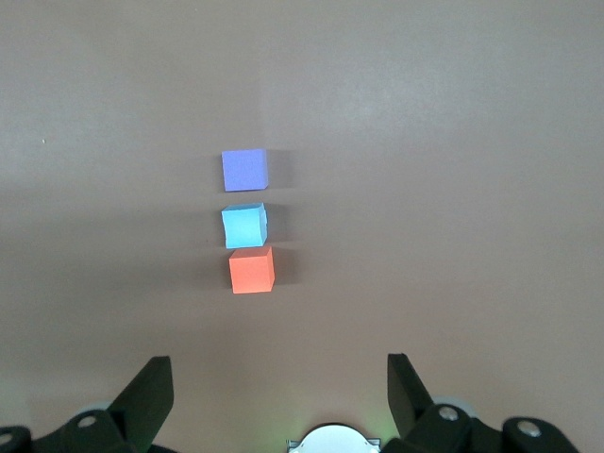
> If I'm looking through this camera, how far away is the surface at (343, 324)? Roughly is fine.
0.66 m.
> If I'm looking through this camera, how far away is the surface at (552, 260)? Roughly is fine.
0.62 m.
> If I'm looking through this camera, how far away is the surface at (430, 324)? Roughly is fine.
0.66 m.
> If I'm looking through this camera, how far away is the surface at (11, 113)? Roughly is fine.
0.59 m.
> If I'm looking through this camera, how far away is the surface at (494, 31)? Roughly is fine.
0.55 m.
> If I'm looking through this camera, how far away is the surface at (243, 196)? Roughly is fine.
0.61 m.
